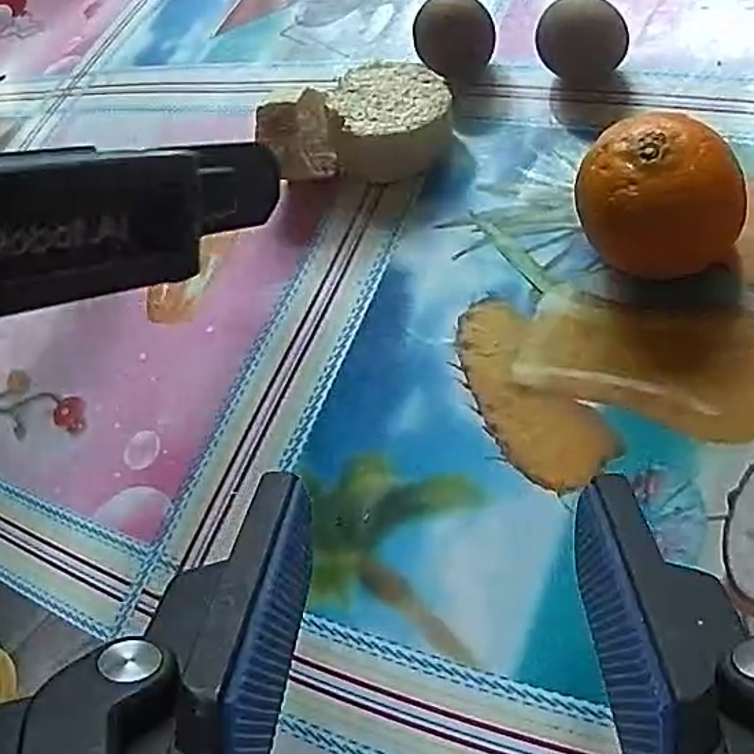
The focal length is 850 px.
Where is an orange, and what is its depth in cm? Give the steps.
Location: (655, 183)
Endpoints: (583, 226), (738, 165)
Size in pixels = sqrt((738 - 583)**2 + (226 - 165)**2) = 167 px
Physical size ~ 3.2 cm
Distance = focal length * physical size / size in pixels = 850 * 3.2 / 167 = 16.3 cm
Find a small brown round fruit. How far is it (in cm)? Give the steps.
Location: (579, 33)
Endpoints: (546, 8), (617, 67)
Size in pixels = sqrt((617 - 546)**2 + (67 - 8)**2) = 92 px
Physical size ~ 2.2 cm
Distance = focal length * physical size / size in pixels = 850 * 2.2 / 92 = 20.3 cm
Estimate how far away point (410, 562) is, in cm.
14.9
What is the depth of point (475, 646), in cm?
13.6
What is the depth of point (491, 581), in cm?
14.2
